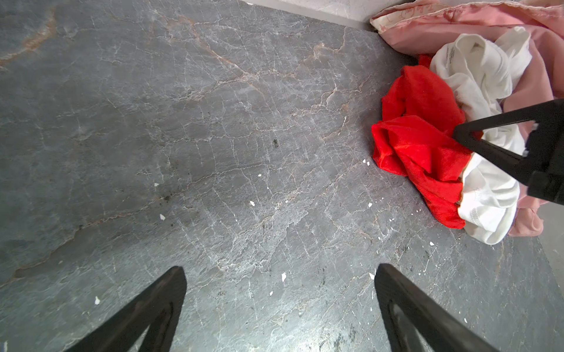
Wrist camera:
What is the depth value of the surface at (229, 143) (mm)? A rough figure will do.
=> 189 millimeters
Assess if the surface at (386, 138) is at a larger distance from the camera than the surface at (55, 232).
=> Yes
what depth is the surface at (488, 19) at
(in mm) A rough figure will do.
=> 297 millimeters
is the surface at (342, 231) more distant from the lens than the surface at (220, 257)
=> Yes
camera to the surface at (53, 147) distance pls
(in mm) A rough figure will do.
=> 134 millimeters
